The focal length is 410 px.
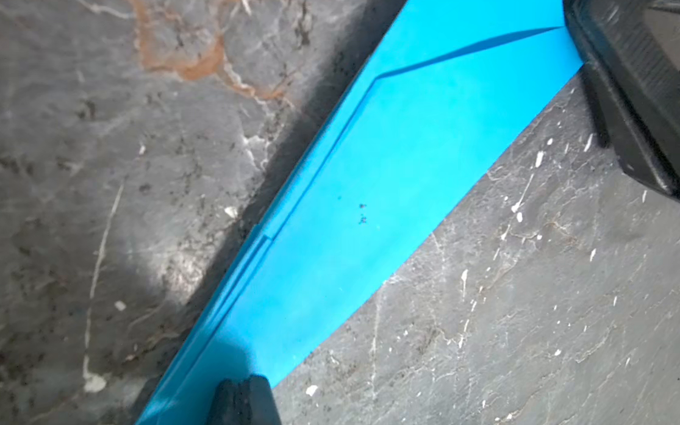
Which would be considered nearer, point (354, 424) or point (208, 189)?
point (208, 189)

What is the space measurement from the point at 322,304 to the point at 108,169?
63mm

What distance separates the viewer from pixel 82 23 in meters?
0.054

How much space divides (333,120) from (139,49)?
1.75 inches

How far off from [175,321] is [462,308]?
0.108m

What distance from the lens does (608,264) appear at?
24.7 centimetres

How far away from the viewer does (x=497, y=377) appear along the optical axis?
0.197 meters

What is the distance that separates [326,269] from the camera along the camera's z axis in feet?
0.341

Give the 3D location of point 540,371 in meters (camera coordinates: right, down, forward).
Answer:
(0.088, 0.068, 0.227)

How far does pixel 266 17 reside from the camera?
7.5 centimetres

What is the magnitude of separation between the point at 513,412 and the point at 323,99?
18.6 cm

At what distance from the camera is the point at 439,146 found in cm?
11.8

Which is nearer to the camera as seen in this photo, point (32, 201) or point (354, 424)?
point (32, 201)

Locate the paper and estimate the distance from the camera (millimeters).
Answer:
(386, 180), 108 millimeters

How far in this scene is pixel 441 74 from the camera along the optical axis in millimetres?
109

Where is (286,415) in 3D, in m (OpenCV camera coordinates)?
(-0.016, 0.050, 0.114)

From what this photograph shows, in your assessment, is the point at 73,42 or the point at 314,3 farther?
the point at 314,3

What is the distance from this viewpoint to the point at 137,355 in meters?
0.077
